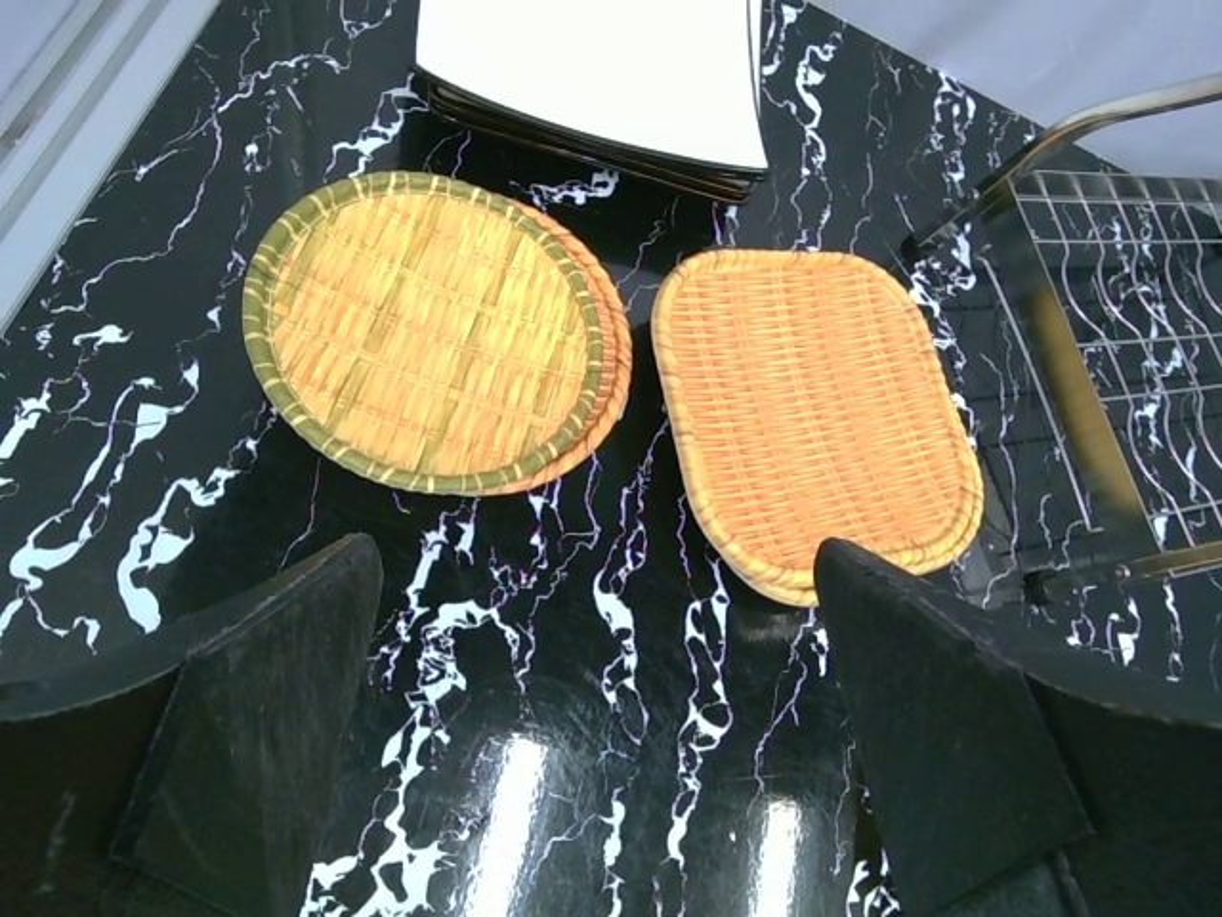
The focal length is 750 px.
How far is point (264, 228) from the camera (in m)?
0.397
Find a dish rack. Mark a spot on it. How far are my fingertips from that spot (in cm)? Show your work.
Where the fingertips would meet: pixel (604, 562), depth ≈ 14.9 cm
Dish rack: pixel (1110, 258), depth ≈ 62.8 cm
Ahead = object depth - fingertip depth = 62.8 - 14.9 = 47.9 cm
Right of the fingertips ≈ 42.6 cm
Down from the fingertips ≈ -19.6 cm
Straight-line distance = sqrt(ahead^2 + right^2 + down^2) = sqrt(47.9^2 + 42.6^2 + (-19.6)^2) = 67.0 cm
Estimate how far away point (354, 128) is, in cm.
43.3
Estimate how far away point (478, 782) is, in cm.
34.8
